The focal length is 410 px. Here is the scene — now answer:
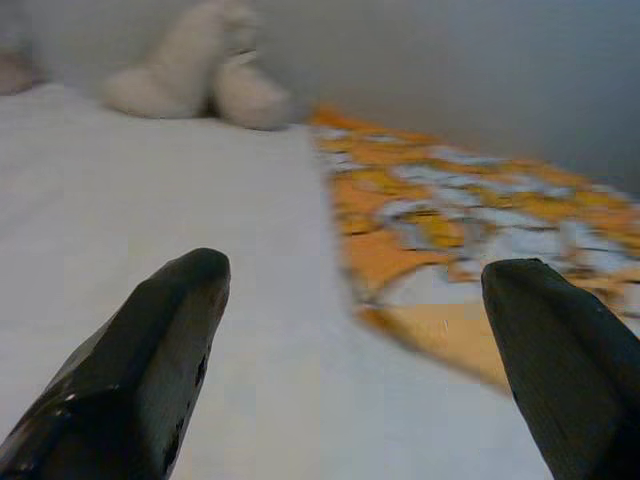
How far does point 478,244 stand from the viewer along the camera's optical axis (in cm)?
58.1

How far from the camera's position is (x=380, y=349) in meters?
0.367

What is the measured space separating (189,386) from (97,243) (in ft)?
1.437

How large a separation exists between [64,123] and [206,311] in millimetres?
955

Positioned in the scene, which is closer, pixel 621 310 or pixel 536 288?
pixel 536 288

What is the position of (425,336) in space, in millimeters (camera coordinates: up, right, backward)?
(-88, 94, -375)

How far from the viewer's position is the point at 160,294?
7.5cm

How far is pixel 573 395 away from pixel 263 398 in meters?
0.264

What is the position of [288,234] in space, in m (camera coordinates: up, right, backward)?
(0.008, -0.046, -0.547)

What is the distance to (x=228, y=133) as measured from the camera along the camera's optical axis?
942 millimetres

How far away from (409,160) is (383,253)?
512mm

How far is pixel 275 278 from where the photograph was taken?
1.464 feet

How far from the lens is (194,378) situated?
8.2cm

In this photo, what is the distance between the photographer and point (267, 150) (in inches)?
34.51

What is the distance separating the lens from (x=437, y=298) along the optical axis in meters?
0.439

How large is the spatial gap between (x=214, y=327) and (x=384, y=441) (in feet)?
0.752

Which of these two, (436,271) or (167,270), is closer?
(167,270)

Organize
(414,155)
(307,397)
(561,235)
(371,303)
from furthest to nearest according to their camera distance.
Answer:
1. (414,155)
2. (561,235)
3. (371,303)
4. (307,397)

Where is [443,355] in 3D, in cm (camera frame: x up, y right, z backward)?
(-10.0, 10.5, -35.6)

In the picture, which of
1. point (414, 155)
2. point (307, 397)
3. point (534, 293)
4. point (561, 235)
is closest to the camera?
point (534, 293)

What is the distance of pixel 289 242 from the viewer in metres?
0.527
